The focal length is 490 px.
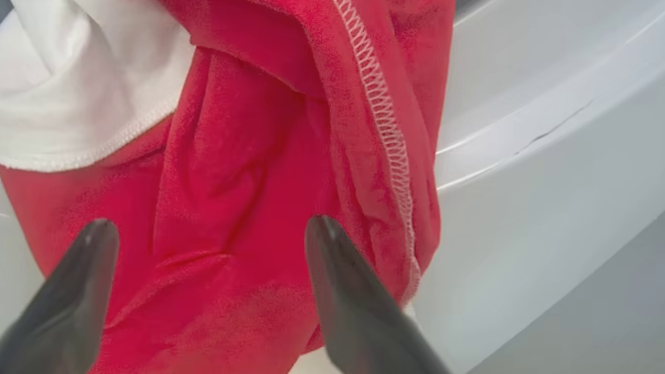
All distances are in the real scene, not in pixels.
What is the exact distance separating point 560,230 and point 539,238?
0.011m

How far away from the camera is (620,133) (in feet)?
0.828

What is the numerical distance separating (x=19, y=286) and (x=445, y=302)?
263 millimetres

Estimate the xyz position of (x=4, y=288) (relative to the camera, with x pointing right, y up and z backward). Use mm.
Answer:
(-187, -62, -254)

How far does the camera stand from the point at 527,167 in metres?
0.258

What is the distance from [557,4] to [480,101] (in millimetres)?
47

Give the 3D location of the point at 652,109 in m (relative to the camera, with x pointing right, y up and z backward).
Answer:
(0.136, 0.034, -0.245)

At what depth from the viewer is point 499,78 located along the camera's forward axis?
22.7cm

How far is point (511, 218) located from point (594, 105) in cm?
7.5

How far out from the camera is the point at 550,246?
31.4cm

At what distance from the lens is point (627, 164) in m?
0.270

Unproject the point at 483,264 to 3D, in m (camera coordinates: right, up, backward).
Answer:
(0.084, -0.045, -0.317)

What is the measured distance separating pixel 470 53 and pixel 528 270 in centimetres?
16.3

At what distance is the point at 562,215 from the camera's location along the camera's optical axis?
293 millimetres

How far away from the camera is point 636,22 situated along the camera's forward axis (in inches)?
8.33

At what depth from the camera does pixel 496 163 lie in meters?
0.252

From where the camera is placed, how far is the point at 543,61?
0.223 meters
